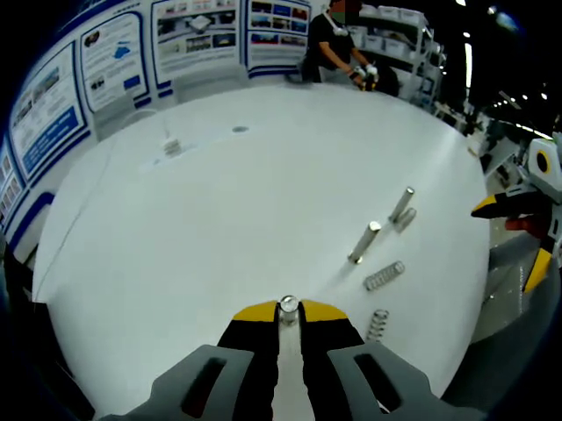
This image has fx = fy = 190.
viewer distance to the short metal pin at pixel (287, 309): 11 centimeters
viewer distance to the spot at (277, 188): 27 centimeters
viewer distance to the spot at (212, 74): 72 centimeters
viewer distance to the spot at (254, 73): 175 centimeters
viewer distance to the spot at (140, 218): 22 centimeters
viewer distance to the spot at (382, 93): 122 centimeters
